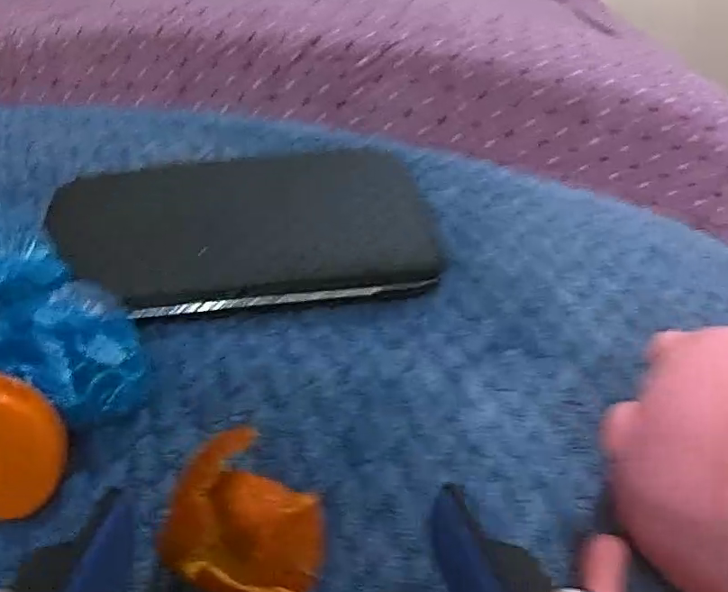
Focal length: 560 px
Of the surface at (x=641, y=441) and the surface at (x=302, y=134), the one nearer the lens is the surface at (x=641, y=441).
The surface at (x=623, y=126) has a depth from the camera of 72.9cm.
The surface at (x=659, y=555) appears at a camera distance of 11.8cm.
